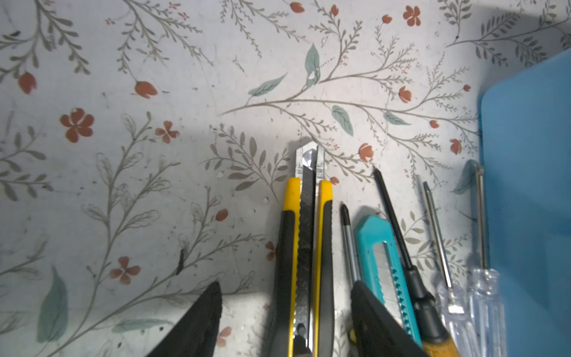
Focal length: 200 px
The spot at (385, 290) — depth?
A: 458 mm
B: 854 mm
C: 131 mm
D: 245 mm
C
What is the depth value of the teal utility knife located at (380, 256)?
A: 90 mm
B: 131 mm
B
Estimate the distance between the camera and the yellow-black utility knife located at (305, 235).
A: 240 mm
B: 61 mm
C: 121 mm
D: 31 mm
C
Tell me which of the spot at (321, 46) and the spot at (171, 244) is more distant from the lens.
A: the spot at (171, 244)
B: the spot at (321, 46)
B
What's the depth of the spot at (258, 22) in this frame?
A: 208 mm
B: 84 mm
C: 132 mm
C
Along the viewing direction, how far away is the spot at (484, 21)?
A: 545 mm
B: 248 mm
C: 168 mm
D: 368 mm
C
